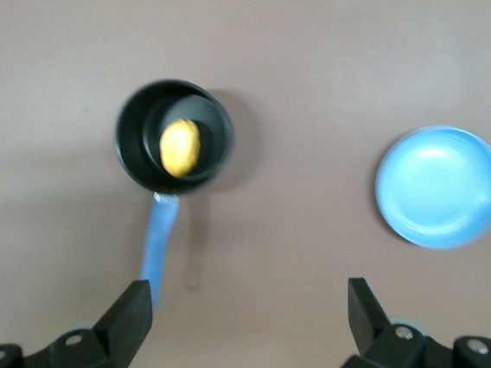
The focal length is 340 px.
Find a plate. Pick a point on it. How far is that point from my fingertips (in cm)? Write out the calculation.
Where the fingertips would meet: at (249, 283), depth ≈ 16.4 cm
Plate: at (441, 187), depth ≈ 55.2 cm
Forward = object depth − fingertip depth = 55.2 − 16.4 = 38.8 cm
Right of the fingertips ≈ 29.2 cm
Down from the fingertips ≈ -1.8 cm
Straight-line distance = √(forward² + right² + down²) = √(38.8² + 29.2² + (-1.8)²) = 48.6 cm
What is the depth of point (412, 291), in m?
0.577
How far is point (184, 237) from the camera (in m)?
0.589
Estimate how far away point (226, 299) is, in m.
0.596
